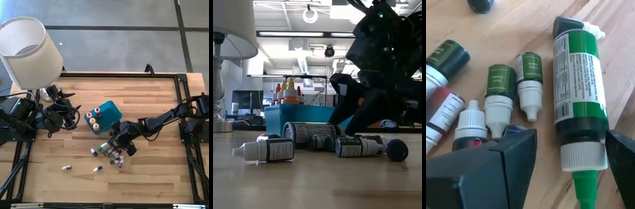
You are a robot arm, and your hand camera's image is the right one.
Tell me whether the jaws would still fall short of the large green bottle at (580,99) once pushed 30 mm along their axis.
No
